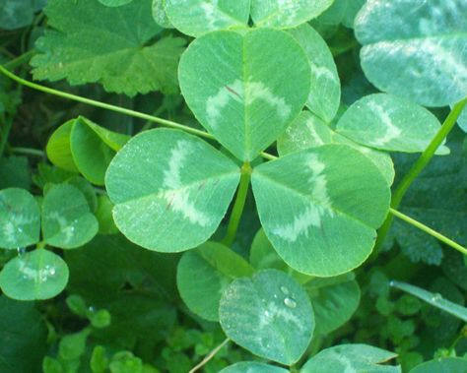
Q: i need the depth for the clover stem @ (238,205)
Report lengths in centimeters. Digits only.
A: 18.3
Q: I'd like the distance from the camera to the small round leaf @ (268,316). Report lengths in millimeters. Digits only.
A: 175
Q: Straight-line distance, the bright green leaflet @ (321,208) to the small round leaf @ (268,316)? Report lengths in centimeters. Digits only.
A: 1.9
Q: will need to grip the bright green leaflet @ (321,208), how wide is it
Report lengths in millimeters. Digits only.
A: 20
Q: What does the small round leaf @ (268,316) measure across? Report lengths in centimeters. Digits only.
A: 1.5
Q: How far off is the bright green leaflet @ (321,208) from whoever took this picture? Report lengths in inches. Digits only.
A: 6.7
